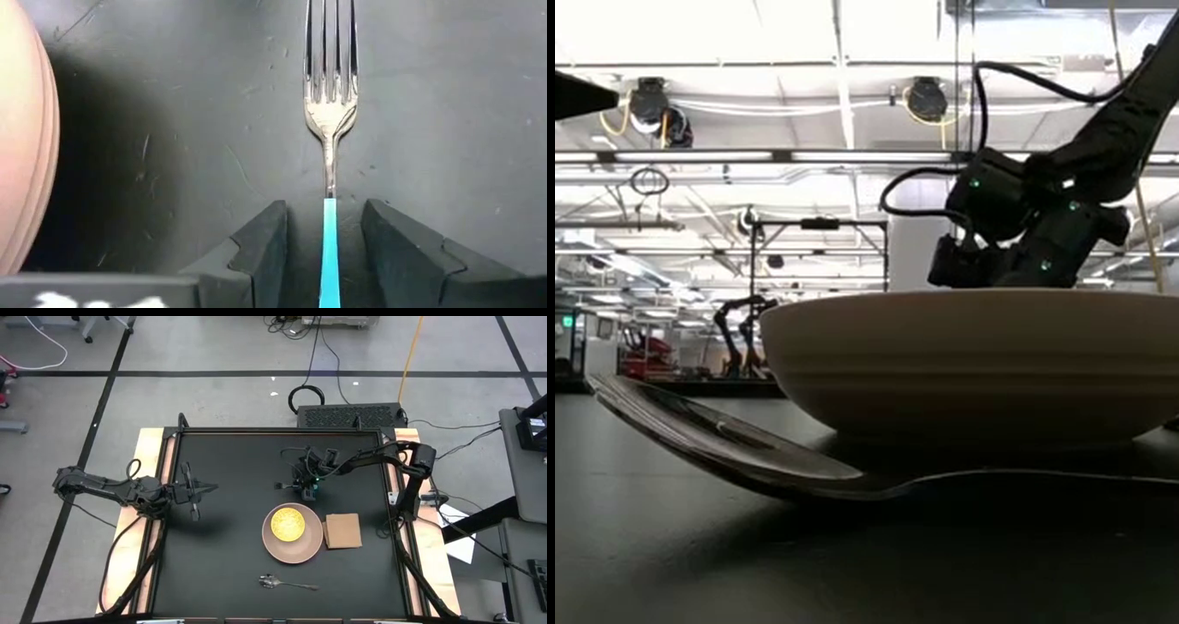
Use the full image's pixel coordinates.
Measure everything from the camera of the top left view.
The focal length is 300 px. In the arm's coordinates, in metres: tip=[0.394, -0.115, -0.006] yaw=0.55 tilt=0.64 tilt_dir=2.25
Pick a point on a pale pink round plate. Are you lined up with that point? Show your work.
Pale pink round plate: pixel (22, 140)
Where the gripper would land, going straight down: (324, 210)
Gap right in the image ≈ -0.091 m
Gap up in the image ≈ 0.017 m
Image right, in the arm's axes = (cos(yaw), sin(yaw)) = (cos(0.55), sin(0.55)) = (0.853, 0.523)
Image up, in the arm's axes = (-sin(yaw), cos(yaw)) = (-0.523, 0.853)
Move = gap right × image right + gap up × image up = -0.091 × (0.853, 0.523) + 0.017 × (-0.523, 0.853) = (-0.087, -0.033) m
Target = tip + move = (0.394, -0.115) + (-0.087, -0.033) = (0.307, -0.148) m
Distance to move = √((-0.087)² + (-0.033)²) = 0.093 m
Lined up (within 0.02 m)? 0.093 ≥ 0.02, so no
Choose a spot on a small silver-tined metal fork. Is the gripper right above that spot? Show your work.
Small silver-tined metal fork: pixel (330, 102)
Where the gripper would land, going straight down: (324, 210)
Gap right in the image ≈ 0.002 m
Gap up in the image ≈ 0.040 m
Image right, in the arm's axes = (cos(yaw), sin(yaw)) = (cos(0.55), sin(0.55)) = (0.853, 0.523)
Image up, in the arm's axes = (-sin(yaw), cos(yaw)) = (-0.523, 0.853)
Move = gap right × image right + gap up × image up = 0.002 × (0.853, 0.523) + 0.040 × (-0.523, 0.853) = (-0.019, 0.035) m
Target = tip + move = (0.394, -0.115) + (-0.019, 0.035) = (0.375, -0.080) m
Distance to move = √((-0.019)² + 0.035²) = 0.040 m
Lined up (within 0.02 m)? 0.040 ≥ 0.02, so no
